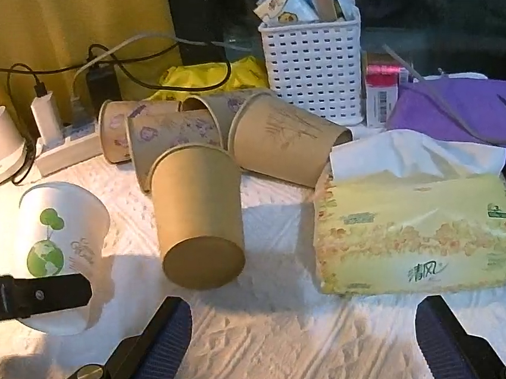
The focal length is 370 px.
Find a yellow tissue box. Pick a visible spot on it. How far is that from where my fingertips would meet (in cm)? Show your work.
Where the fingertips would meet: pixel (306, 302), depth: about 12.9 cm
Yellow tissue box: pixel (385, 235), depth: about 19.0 cm
Forward = object depth - fingertip depth = 19.0 - 12.9 = 6.1 cm
Right of the fingertips: about 4.2 cm
Down from the fingertips: about -1.9 cm
Total distance = sqrt(forward^2 + right^2 + down^2) = sqrt(6.1^2 + 4.2^2 + (-1.9)^2) = 7.6 cm
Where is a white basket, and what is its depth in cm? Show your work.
Location: (312, 60)
Edge pixels: (269, 79), (361, 67)
Size in the image = sqrt((361 - 269)^2 + (79 - 67)^2) = 93 px
True size: about 9.5 cm
Distance from the camera = focal length * true size / size in the image = 370 * 9.5 / 93 = 37.8 cm
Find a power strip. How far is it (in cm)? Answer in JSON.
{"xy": [81, 141], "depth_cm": 37.4}
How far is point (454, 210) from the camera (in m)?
0.189
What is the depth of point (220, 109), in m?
0.309
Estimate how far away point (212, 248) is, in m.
0.206
